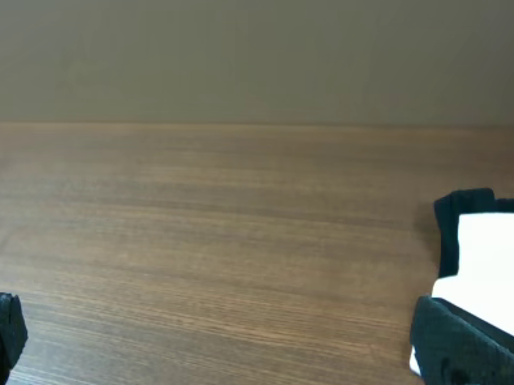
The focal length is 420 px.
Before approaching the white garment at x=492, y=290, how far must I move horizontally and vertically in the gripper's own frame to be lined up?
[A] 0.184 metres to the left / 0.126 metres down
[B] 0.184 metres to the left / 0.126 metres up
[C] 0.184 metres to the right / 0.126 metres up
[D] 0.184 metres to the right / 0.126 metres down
[D] 0.184 metres to the right / 0.126 metres down

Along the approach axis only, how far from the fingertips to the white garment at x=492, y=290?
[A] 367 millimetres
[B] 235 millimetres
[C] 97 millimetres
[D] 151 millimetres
[D] 151 millimetres

